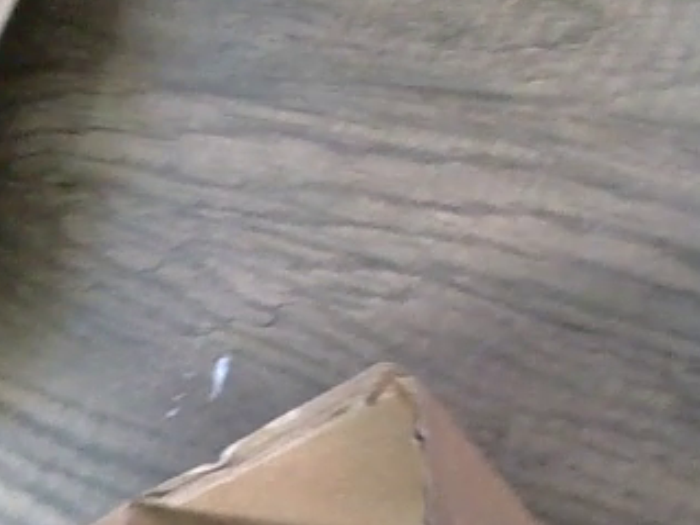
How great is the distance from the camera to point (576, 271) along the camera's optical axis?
19.8cm

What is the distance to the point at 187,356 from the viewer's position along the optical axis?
24.0cm

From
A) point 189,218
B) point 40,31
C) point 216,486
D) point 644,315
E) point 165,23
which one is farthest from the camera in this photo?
point 40,31

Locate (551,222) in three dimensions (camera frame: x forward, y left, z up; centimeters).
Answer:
(20.5, -4.8, 0.9)

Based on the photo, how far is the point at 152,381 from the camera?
24.2 centimetres

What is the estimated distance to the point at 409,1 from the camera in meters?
0.24

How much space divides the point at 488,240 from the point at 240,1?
11.9 centimetres

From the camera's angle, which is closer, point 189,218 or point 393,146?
point 393,146

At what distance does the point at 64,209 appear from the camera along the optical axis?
0.28 meters

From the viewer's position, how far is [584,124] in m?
0.21

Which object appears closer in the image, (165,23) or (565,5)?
(565,5)

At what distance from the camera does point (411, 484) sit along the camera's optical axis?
130 mm

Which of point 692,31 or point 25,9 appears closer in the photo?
point 692,31

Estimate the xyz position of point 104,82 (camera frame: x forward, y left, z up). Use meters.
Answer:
(0.291, 0.082, 0.059)

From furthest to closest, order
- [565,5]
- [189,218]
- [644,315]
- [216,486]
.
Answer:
[189,218], [565,5], [644,315], [216,486]

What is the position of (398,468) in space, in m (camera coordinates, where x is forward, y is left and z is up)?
(0.129, -0.007, -0.032)

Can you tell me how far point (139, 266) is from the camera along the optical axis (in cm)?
25.8

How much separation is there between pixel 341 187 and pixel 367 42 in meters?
0.04

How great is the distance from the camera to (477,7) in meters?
0.23

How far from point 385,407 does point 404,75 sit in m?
0.13

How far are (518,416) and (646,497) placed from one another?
33 mm

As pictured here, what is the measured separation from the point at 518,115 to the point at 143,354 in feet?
0.40

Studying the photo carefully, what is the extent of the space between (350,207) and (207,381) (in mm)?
61
